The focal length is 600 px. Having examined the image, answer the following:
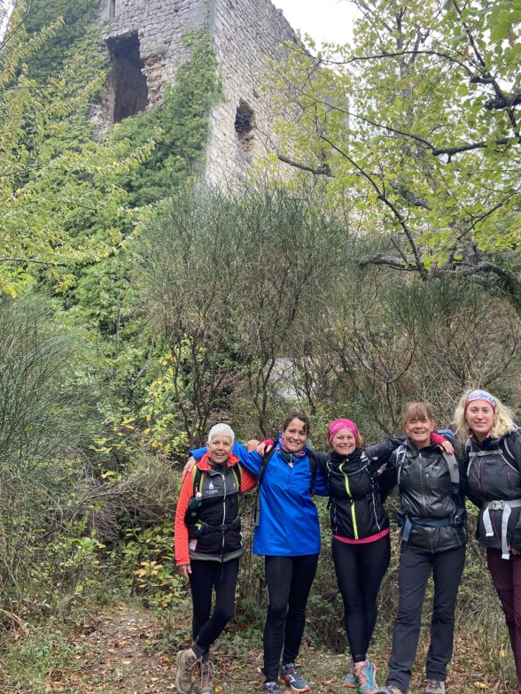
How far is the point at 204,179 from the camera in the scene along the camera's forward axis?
1013cm

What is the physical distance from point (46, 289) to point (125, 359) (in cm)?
276

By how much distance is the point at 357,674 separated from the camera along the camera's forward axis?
3.60 meters

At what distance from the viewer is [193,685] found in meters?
3.77

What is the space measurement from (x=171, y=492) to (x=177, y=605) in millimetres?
1187

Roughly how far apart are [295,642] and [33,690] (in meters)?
1.50

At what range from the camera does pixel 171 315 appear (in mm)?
5346

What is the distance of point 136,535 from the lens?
5.72 meters

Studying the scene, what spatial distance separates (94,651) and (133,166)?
7896mm

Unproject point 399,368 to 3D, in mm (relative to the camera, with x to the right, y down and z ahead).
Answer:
(1283, 198, 5510)

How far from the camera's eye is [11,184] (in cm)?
773

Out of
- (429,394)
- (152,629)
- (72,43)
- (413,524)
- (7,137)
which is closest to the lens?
(413,524)

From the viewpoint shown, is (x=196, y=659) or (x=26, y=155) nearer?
(x=196, y=659)

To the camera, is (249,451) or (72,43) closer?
(249,451)

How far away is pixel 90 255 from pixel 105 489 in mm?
3721

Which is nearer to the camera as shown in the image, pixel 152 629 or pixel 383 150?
pixel 152 629

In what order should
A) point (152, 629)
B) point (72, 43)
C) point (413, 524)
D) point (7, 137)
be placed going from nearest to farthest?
point (413, 524) → point (152, 629) → point (7, 137) → point (72, 43)

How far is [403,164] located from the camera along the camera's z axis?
24.7 feet

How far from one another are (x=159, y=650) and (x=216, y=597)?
1.00 metres

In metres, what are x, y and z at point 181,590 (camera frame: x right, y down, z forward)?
(-0.65, 2.01, 5.04)

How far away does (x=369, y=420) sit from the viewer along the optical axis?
18.0 ft

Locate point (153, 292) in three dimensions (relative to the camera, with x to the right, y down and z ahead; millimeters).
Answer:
(-974, -501, 5501)

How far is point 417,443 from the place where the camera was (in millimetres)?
3460
